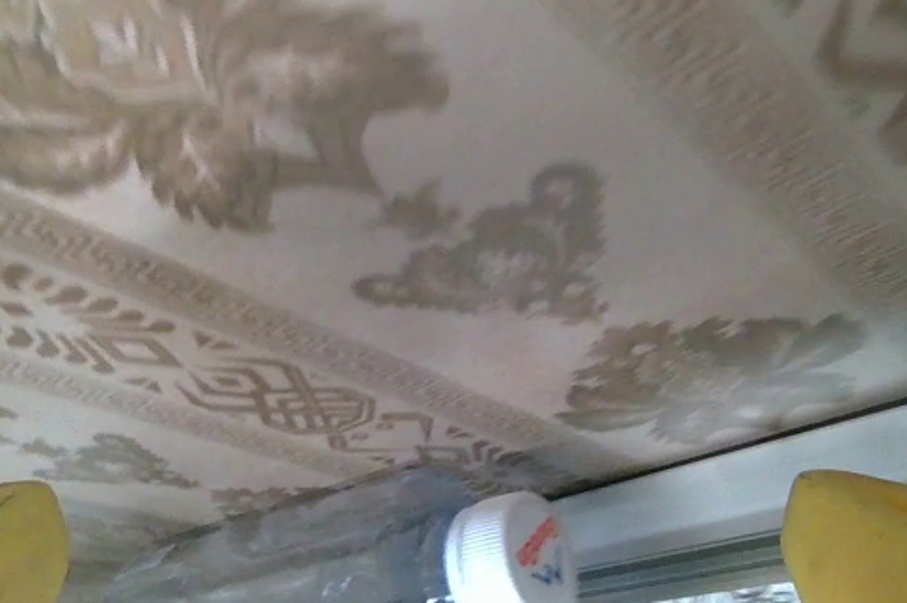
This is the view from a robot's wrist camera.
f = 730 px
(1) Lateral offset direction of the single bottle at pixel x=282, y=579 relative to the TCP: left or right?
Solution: left
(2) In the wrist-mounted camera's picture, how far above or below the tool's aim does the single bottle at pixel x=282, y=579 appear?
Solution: down: 114 mm
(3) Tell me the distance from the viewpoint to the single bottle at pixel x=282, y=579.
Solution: roughly 217 mm
